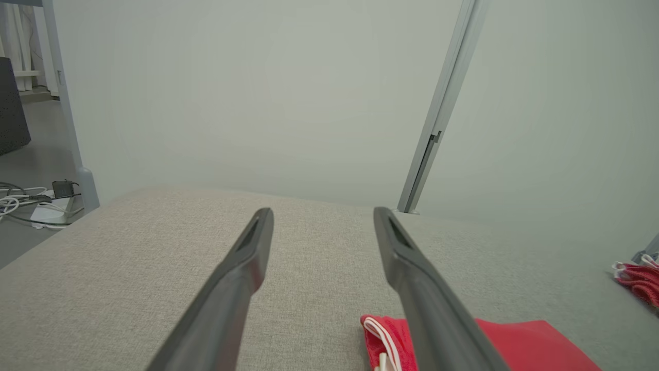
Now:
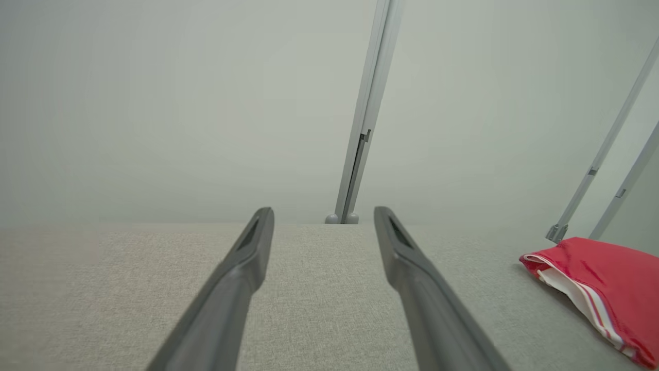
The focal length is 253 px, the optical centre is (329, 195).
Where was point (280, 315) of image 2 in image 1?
[361, 261]
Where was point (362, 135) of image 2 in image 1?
[432, 136]
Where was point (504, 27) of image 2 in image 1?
[594, 32]
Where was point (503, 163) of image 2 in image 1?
[584, 173]
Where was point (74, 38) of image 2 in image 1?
[209, 46]
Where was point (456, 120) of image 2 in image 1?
[533, 125]
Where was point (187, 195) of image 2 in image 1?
[275, 176]
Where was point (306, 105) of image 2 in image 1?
[383, 104]
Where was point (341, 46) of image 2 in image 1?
[421, 51]
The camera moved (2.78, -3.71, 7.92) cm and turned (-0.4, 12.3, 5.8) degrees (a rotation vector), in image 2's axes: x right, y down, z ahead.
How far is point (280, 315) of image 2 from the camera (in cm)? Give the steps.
Match in image 1: (361, 261)
Lens distortion: small
With the camera's turn undone = (361, 261) rotated by (0.4, -12.3, -5.8) degrees = (313, 258)
Parallax in y = 258 - 315 = -57 px
Pixels from centre = 258 - 195 = 63 px
Depth = (focal length × move down - pixels from centre × move ahead) / parallax = (253 × (-3.71) - 63 × 7.92) / (-57) = (-938.63 - 498.96) / (-57) = -1437.59 / (-57) = 25.2 cm
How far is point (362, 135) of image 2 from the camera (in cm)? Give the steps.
Match in image 1: (432, 136)
Lens distortion: small
With the camera's turn undone = (432, 136) rotated by (0.4, -12.3, -5.8) degrees = (367, 131)
Parallax in x = 367 - 362 = 5 px, too small to triangulate
Depth ≈ 70.2 cm
